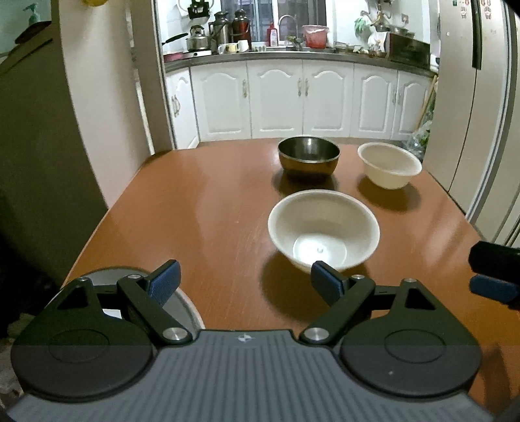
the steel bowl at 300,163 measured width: 7.8 centimeters
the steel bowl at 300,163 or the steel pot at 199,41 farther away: the steel pot
